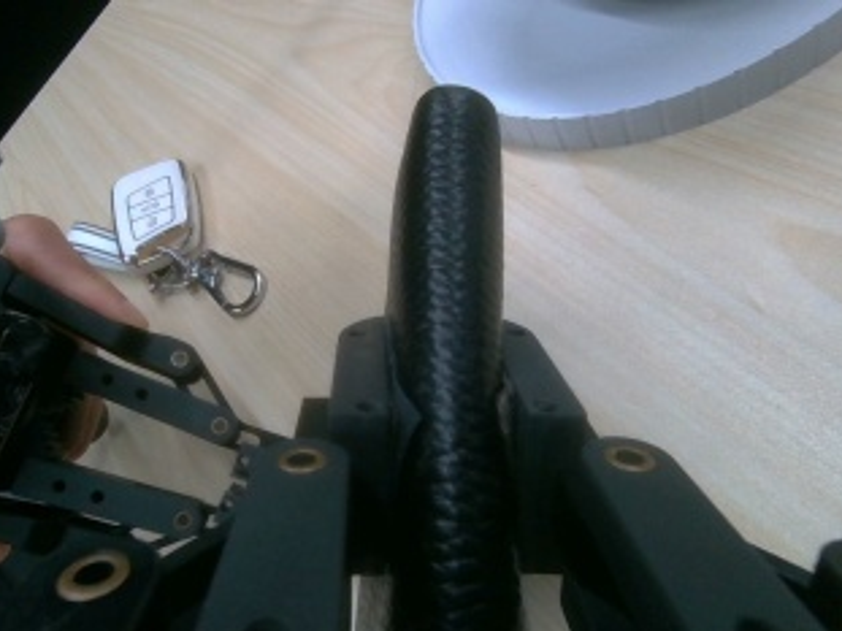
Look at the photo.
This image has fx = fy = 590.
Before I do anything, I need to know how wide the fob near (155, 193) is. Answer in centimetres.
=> 4
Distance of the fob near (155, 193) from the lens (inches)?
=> 11
